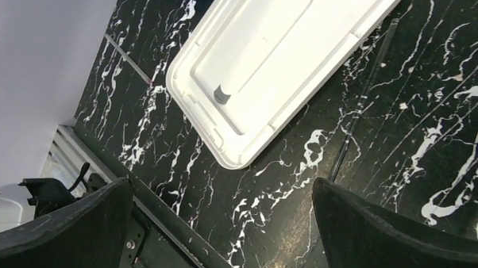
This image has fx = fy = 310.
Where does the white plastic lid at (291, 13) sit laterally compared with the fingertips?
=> Roughly 3.3 in right for the white plastic lid at (291, 13).
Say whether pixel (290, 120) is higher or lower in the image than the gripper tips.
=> In the image, pixel (290, 120) appears higher than the gripper tips.
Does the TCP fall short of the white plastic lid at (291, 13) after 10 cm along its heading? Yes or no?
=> yes
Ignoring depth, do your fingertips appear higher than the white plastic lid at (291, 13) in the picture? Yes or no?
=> No.
